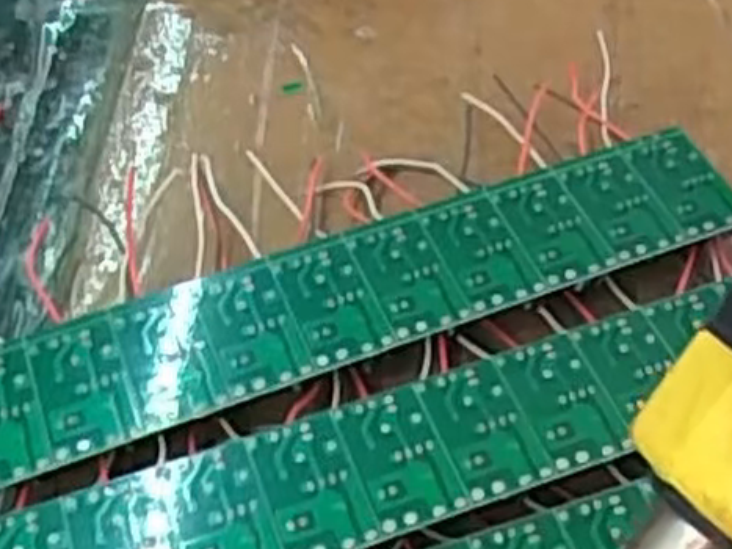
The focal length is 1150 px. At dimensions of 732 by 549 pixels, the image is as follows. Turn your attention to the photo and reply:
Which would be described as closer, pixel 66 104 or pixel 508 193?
pixel 508 193

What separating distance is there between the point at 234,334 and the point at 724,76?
0.575 ft

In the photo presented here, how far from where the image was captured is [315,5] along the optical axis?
1.216 ft

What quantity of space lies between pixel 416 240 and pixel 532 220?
32 millimetres

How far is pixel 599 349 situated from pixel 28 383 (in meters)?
0.135

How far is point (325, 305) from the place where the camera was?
28.6cm

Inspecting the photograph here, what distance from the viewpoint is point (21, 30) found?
0.368 metres

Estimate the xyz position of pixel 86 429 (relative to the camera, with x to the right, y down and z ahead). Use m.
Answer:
(-0.062, 0.034, 0.266)

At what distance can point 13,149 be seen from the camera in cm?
34.2

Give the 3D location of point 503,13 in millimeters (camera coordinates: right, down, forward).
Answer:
(45, -85, 368)

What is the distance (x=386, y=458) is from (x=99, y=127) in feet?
0.473

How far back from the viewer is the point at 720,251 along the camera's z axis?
12.05 inches

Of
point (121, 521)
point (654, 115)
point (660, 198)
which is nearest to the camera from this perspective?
point (121, 521)

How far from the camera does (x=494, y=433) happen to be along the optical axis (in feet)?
0.868

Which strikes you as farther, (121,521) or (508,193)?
(508,193)

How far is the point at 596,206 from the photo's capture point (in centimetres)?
30.4

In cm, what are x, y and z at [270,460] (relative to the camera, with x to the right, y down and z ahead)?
(-2.1, 4.1, 26.3)

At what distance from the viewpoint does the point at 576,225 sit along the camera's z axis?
0.300 m

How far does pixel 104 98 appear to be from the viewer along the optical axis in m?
0.349

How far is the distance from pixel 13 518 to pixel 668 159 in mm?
189

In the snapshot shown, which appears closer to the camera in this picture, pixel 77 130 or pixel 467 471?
pixel 467 471

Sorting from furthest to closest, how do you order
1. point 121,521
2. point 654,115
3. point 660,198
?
point 654,115
point 660,198
point 121,521

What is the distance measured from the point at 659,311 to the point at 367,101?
112 millimetres
